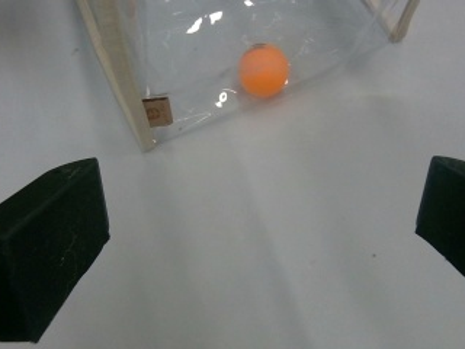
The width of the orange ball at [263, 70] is 4 centimeters.
